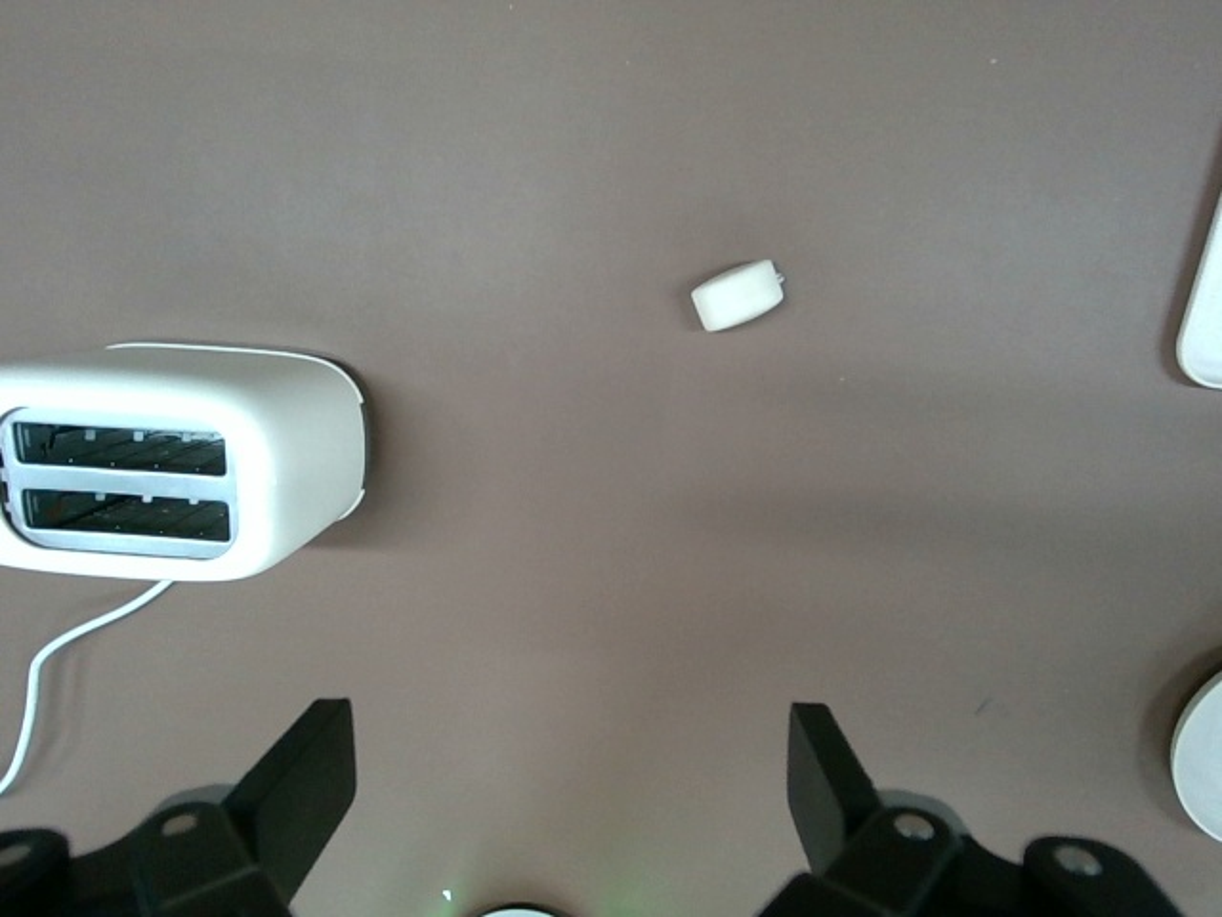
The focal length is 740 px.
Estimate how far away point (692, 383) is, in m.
0.582
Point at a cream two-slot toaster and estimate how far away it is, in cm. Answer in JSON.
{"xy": [182, 465], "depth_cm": 46.9}
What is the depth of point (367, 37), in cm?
53.0
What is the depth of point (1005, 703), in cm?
64.0
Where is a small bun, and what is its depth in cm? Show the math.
Pixel: (737, 298)
Edges: (696, 310), (783, 281)
Apparent size = √((783 − 696)² + (310 − 281)²) = 92 px
True size ≈ 6.7 cm
Distance from the camera = focal length × true size / apparent size = 740 × 6.7 / 92 = 53.9 cm
